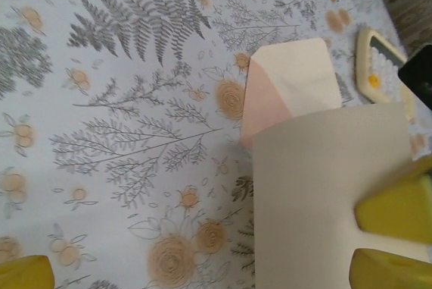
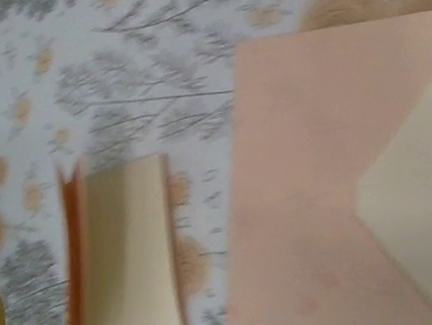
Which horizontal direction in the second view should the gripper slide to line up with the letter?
left

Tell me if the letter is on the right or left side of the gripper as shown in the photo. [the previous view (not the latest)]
right

